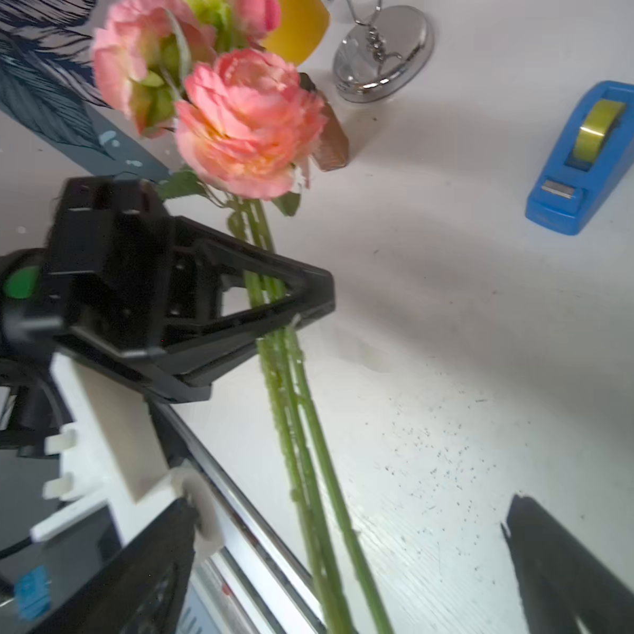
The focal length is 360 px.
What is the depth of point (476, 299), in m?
0.344
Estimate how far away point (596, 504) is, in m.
0.258
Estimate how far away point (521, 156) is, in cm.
37.5
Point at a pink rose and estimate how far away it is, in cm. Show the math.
Position in the image: (252, 120)
Endpoints: (188, 98), (313, 147)
Apparent size = √((313 - 188)² + (147 - 98)²) = 134 px
True size ≈ 6.1 cm
Distance from the camera = focal length × true size / apparent size = 360 × 6.1 / 134 = 16.4 cm
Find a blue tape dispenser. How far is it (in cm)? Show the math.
Position in the image: (600, 141)
Endpoints: (559, 138), (624, 172)
Apparent size = √((624 - 559)² + (172 - 138)²) = 73 px
True size ≈ 6.2 cm
Distance from the camera = focal length × true size / apparent size = 360 × 6.2 / 73 = 30.6 cm
